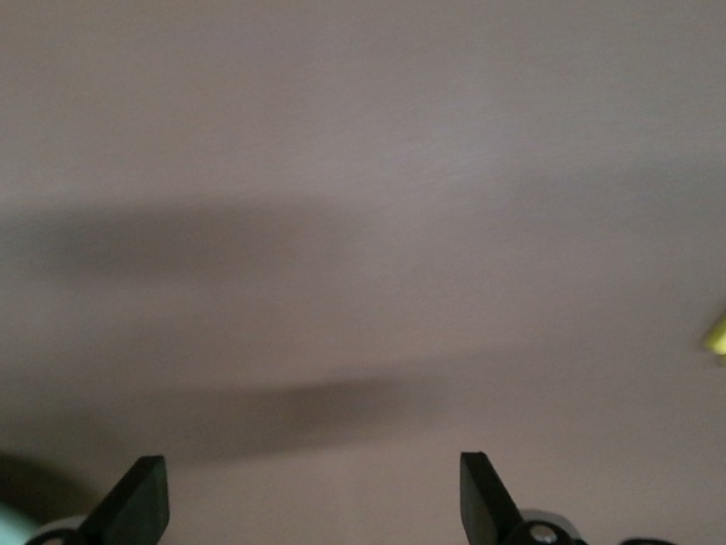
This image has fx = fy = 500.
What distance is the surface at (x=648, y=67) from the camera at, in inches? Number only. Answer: 8.9
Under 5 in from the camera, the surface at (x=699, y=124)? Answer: No.
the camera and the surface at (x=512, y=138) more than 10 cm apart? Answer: Yes.
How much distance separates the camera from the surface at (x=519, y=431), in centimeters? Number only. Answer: 24.2
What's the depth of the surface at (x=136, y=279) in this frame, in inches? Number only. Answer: 8.2
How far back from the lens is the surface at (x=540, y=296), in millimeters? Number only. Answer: 234
